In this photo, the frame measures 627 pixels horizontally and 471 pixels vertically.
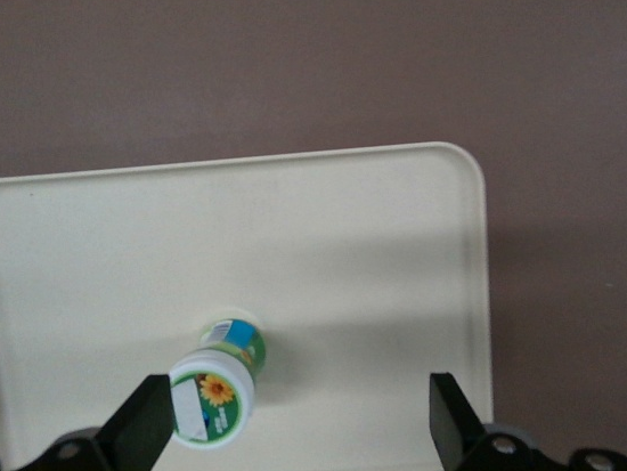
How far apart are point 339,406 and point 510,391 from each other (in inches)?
5.29

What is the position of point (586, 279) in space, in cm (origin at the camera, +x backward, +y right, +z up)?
(-32.6, 20.9, -3.4)

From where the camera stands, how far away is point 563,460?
1.134 feet

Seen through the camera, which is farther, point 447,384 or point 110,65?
point 110,65

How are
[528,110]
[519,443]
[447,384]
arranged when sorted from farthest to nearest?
1. [528,110]
2. [447,384]
3. [519,443]

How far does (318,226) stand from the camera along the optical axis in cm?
32.5

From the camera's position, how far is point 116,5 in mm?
310

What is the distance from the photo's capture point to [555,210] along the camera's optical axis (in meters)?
0.320

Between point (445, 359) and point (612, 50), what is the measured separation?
10.17 inches

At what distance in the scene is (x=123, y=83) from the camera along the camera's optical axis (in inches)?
12.47

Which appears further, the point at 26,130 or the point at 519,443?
the point at 26,130

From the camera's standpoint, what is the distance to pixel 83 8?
311 millimetres

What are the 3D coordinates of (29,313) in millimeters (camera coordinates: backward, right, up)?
(-340, -215, -59)

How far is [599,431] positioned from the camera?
0.342m

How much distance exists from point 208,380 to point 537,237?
25.2 cm

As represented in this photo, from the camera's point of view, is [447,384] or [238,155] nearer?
[447,384]

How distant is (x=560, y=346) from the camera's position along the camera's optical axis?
0.334m

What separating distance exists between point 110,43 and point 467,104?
0.260 metres

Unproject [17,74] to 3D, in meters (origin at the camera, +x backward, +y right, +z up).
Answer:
(-0.318, -0.212, 0.116)

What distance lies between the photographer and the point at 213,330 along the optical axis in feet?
1.063

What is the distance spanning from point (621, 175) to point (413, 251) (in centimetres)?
16.6

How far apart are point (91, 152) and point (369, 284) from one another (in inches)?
8.91

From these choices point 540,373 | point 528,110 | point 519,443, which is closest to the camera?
point 519,443
